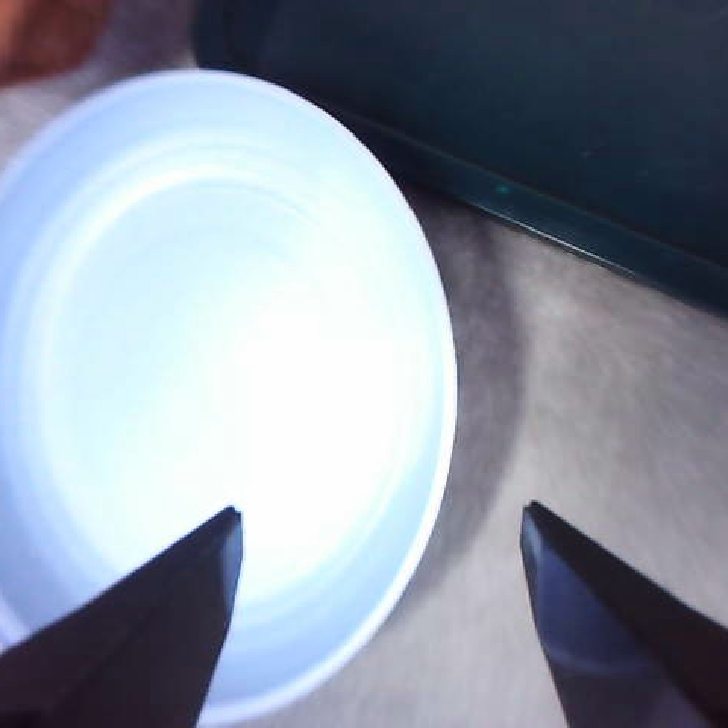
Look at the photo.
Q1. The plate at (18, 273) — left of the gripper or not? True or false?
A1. true

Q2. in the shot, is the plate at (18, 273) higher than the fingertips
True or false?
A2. True.

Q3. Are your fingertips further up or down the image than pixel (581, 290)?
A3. In the image, the fingertips appear further down.

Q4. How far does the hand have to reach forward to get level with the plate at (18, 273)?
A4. Roughly 146 mm ahead of the tips.

